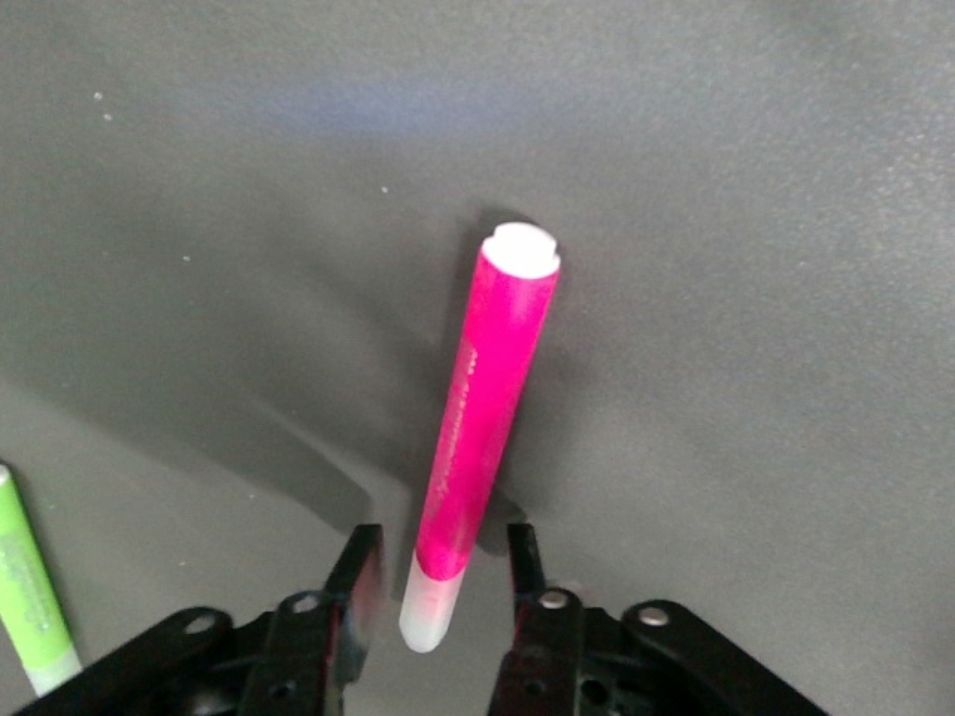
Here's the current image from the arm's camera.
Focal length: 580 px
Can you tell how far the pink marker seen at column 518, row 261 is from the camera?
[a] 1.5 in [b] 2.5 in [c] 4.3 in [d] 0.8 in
c
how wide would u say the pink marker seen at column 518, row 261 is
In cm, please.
1.5 cm
